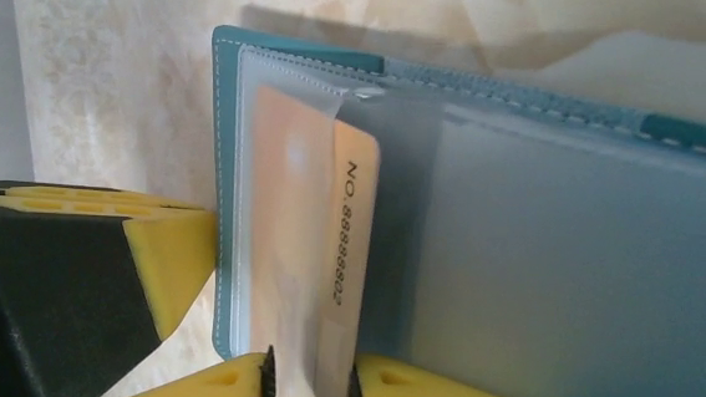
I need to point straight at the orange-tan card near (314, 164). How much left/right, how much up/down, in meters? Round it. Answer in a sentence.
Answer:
The sideways and vertical offset from the gripper's axis to the orange-tan card near (314, 164) is 0.00 m to the right and 0.04 m up.
